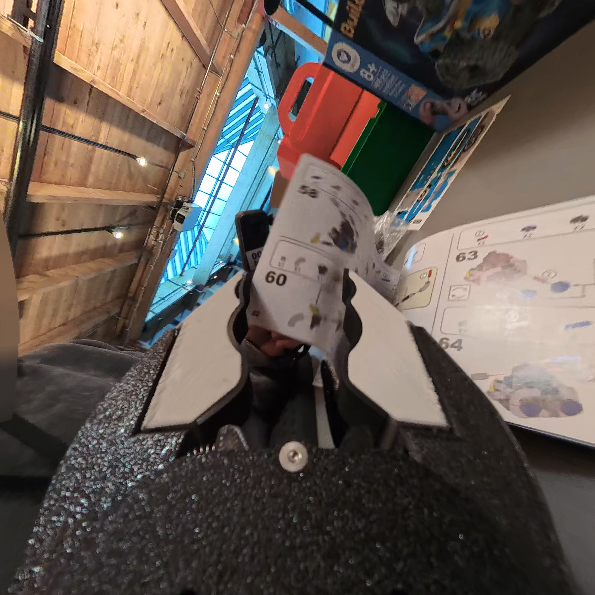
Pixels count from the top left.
The green bin at (386,161) sits 45.4 cm from the camera.
The segment joining the red bin at (322,116) and the spot at pixel (168,115) has a length of 481.8 cm.
The offset in depth of the red bin at (322,116) relative to the flat booklet spread at (499,306) is 48.8 cm.
Depth-wise, of the blue leaflet at (451,167) and the blurred lifted page at (309,257), the nearer is the blurred lifted page.
In camera coordinates, the toy box at (418,48) has a depth of 30.5 cm.
In this image, the depth of the spot at pixel (24,263) is roughly 306.1 cm.
In this image, the depth of the spot at pixel (92,355) is roughly 37.6 cm.
